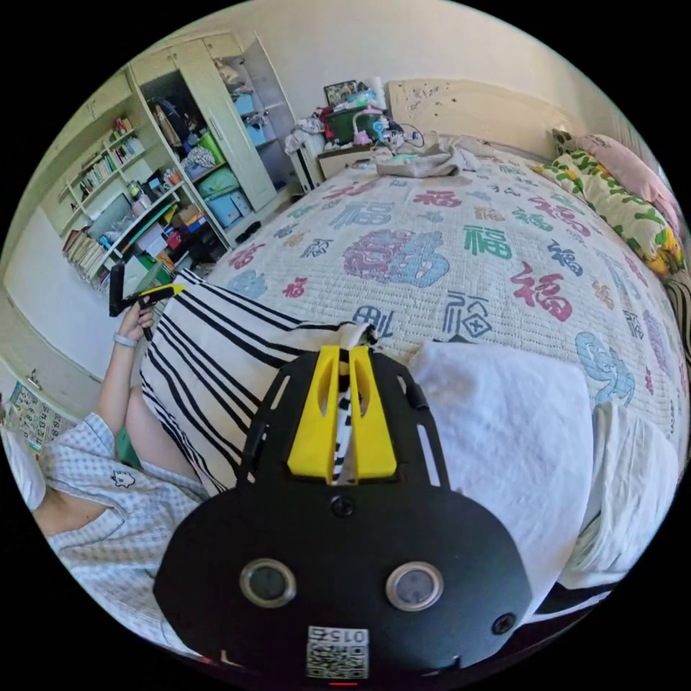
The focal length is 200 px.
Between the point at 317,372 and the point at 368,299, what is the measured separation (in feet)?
0.689

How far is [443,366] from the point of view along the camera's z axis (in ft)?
0.468

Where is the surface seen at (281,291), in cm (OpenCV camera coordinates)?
(-11.7, -10.7, 35.0)

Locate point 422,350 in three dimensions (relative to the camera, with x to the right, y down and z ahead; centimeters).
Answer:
(6.4, 0.0, 15.8)

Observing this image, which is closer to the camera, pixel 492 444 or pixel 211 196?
pixel 492 444

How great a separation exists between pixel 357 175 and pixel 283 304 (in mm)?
742

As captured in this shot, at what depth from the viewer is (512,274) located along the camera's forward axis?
235 mm

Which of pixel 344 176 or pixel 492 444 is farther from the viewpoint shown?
pixel 344 176

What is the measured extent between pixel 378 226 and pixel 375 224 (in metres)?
0.011

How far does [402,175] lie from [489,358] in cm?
73.4

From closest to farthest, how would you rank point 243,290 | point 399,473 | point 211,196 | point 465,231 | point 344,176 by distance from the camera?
point 399,473, point 465,231, point 243,290, point 344,176, point 211,196

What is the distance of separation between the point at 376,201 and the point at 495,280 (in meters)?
0.391

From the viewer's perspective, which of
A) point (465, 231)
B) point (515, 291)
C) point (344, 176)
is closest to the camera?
point (515, 291)

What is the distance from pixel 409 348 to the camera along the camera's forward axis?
0.756 feet

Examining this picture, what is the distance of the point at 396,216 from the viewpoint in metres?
0.393

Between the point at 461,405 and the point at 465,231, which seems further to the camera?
the point at 465,231

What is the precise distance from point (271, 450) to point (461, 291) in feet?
0.921

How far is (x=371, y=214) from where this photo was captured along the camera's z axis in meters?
0.420

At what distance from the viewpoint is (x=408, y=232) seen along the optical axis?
0.343 m

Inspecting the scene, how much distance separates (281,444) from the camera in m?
0.065

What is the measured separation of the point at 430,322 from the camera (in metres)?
0.238

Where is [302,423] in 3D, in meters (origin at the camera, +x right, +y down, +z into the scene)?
(-0.016, 0.028, 0.072)

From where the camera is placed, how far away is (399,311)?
0.259 m
